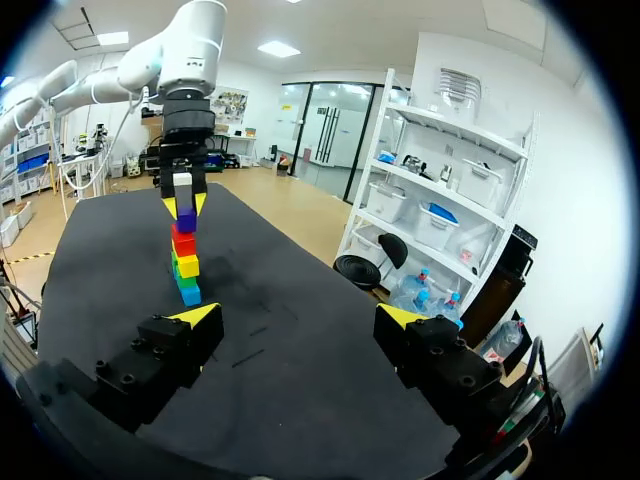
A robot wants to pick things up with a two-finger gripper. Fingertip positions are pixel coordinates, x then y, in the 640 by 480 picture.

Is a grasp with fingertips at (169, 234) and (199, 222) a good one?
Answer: Yes

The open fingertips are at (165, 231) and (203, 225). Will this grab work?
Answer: Yes

